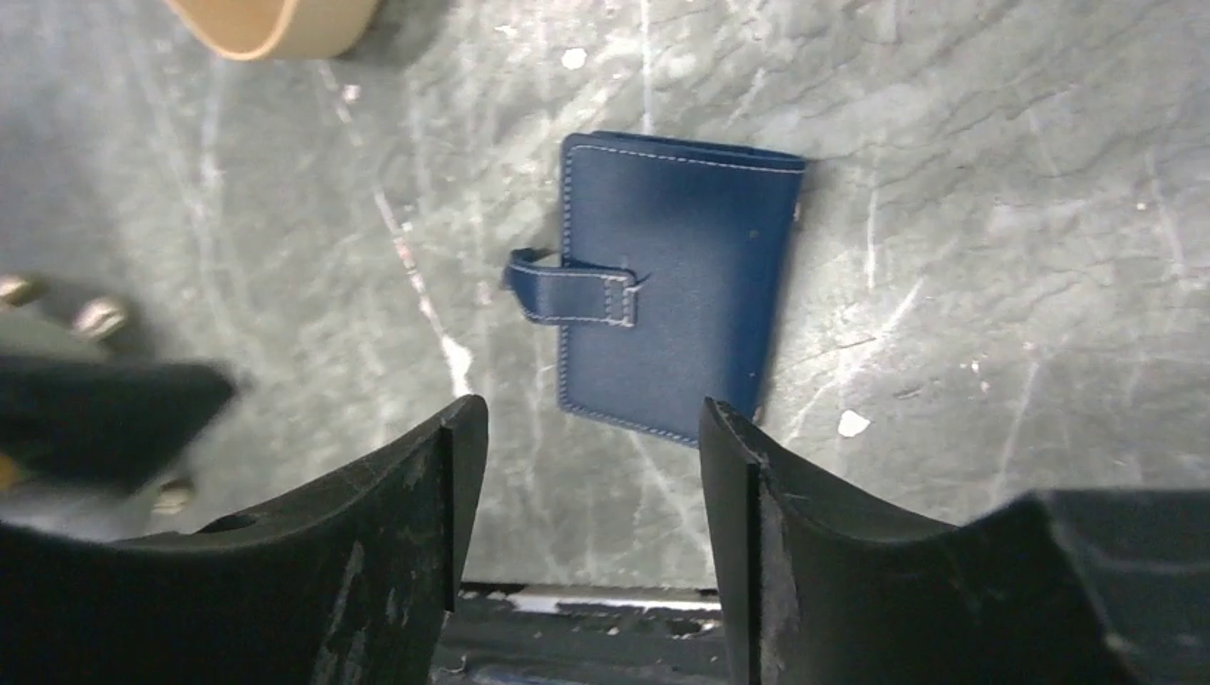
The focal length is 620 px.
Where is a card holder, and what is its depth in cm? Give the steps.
Pixel: (657, 293)
Opposite edges: (511, 255), (775, 306)
Span in the image = sqrt((775 - 511)^2 + (306 - 255)^2) = 269 px
Physical span ≈ 9.9 cm
Distance = focal length * physical span / span in the image = 620 * 9.9 / 269 = 22.8 cm
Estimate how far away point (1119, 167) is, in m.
0.159
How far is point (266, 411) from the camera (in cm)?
39.2
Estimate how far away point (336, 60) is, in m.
0.263
